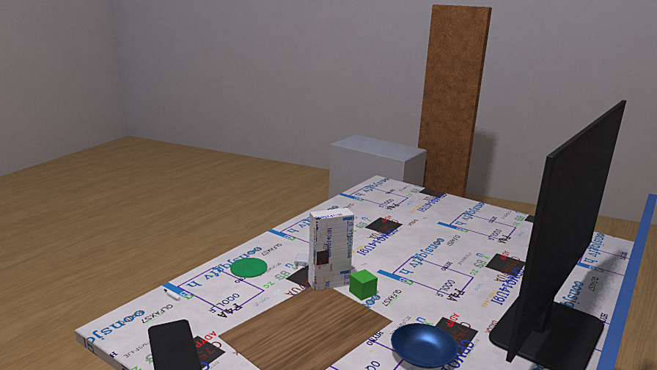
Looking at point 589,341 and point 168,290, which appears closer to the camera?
point 589,341

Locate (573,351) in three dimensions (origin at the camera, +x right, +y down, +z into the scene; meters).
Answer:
(0.454, 0.307, 0.927)

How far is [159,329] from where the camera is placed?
945 mm

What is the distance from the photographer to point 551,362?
2.942 ft

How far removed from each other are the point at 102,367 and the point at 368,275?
4.148 feet

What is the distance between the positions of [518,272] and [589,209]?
267 millimetres

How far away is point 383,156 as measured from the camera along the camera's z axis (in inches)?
91.68

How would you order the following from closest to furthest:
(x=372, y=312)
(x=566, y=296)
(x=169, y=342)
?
(x=169, y=342)
(x=372, y=312)
(x=566, y=296)

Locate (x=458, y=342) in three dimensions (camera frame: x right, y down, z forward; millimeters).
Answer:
(248, 300, 955)

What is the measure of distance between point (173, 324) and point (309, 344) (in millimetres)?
265

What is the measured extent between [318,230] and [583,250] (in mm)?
572

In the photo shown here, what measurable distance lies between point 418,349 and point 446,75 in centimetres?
168.2

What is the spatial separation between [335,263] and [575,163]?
530mm

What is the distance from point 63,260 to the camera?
2517 millimetres

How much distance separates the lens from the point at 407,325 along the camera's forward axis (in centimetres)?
95.6

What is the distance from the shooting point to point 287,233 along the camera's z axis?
1356 millimetres

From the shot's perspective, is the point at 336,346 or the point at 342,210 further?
the point at 342,210

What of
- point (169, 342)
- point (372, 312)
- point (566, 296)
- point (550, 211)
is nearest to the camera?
point (550, 211)

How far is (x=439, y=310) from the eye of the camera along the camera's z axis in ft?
3.448

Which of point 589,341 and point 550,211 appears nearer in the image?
point 550,211

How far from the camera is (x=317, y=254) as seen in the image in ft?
3.501

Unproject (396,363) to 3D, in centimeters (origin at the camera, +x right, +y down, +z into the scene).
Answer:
(12.1, 31.8, 89.4)

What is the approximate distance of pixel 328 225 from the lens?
105.2cm
